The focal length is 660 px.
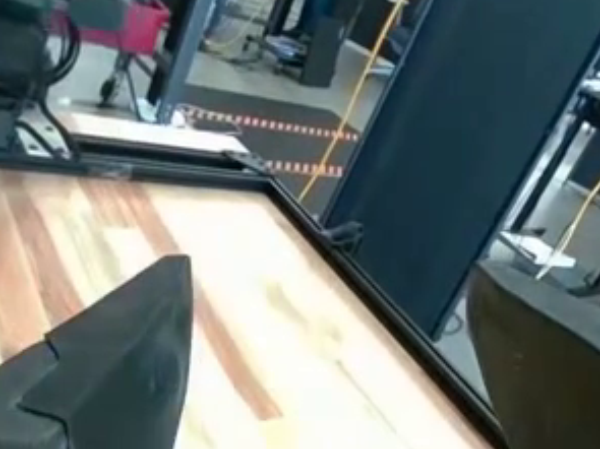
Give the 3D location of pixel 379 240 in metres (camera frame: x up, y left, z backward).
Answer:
(-0.054, -0.278, -2.359)

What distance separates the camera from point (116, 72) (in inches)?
128.49

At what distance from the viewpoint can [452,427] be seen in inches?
24.76

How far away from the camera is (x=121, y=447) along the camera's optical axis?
71 millimetres

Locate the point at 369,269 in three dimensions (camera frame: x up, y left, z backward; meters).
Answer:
(-0.157, -0.245, -2.398)

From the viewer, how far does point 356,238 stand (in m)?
0.87

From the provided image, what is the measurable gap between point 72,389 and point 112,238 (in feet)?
2.10

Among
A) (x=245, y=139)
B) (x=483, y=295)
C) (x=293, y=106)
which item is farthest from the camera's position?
(x=293, y=106)

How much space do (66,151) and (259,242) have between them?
10.05 inches

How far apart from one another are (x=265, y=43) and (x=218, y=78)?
83.7 cm

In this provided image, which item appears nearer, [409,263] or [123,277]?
[123,277]

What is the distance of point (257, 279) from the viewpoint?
721mm

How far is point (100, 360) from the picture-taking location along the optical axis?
2.73 inches

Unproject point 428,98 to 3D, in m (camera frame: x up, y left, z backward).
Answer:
(0.420, -0.421, -2.165)

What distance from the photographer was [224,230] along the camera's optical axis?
2.586 feet

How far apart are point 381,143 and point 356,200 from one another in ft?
0.74

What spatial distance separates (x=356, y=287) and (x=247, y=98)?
3981 mm

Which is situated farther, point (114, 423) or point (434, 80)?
point (434, 80)

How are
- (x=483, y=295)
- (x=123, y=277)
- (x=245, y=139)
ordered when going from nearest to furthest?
(x=483, y=295)
(x=123, y=277)
(x=245, y=139)

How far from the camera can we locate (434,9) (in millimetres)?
2083

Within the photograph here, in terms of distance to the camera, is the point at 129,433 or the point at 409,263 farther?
the point at 409,263

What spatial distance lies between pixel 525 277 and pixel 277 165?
3645mm

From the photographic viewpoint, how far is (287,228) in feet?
2.82
